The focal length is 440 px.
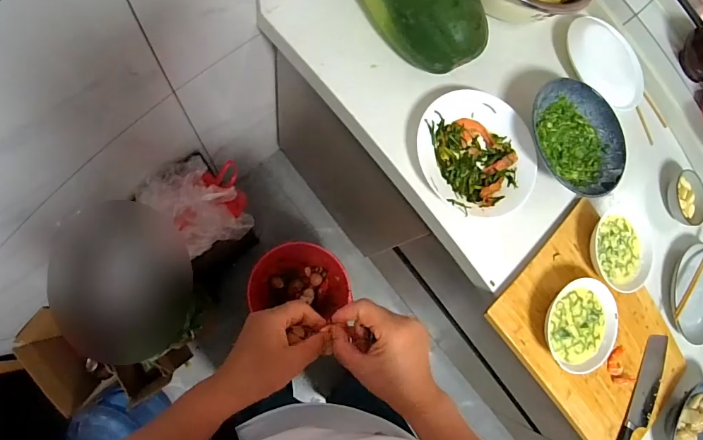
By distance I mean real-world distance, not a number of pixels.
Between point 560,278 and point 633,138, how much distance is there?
37.6 cm

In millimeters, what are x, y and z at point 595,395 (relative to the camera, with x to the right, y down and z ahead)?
(426, 299, 622)

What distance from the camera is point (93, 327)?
3.638ft

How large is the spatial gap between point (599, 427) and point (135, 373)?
125.8 cm

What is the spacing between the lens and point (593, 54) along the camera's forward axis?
2.276 ft

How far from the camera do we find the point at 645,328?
0.660 m

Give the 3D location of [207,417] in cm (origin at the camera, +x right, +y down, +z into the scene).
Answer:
(-13.3, 18.3, 36.0)

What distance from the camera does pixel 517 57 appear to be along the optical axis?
719 millimetres

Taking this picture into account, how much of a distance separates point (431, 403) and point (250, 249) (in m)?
1.193

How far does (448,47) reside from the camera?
1.877 ft

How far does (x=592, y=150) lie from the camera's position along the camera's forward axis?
65.6 centimetres

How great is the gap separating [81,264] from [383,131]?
0.867 m

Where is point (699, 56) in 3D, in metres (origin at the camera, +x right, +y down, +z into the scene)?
(0.709, -0.336, 0.622)

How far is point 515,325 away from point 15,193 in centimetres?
77.2

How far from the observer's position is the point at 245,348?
1.317ft

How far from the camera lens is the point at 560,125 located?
0.654m

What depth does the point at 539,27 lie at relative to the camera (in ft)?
2.437

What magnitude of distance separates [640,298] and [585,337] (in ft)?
0.586
